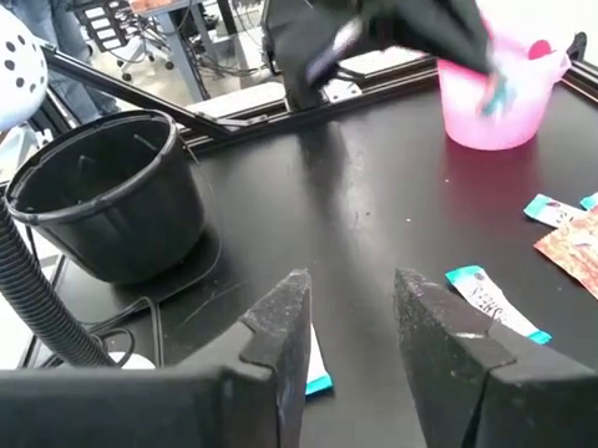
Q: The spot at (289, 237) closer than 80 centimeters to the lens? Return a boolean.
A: true
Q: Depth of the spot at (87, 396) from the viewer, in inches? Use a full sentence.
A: Relative to the camera, the spot at (87, 396) sits at a depth of 1.4 inches.
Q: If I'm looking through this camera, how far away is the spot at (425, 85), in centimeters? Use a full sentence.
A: Seen from the camera, the spot at (425, 85) lies at a depth of 63.2 centimeters.
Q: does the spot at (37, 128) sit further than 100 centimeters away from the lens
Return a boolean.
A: false
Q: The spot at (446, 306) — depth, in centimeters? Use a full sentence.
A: The estimated depth of the spot at (446, 306) from the camera is 7.9 centimeters.
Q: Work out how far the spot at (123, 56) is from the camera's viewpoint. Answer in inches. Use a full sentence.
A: Looking through the camera, the spot at (123, 56) is about 126.4 inches away.
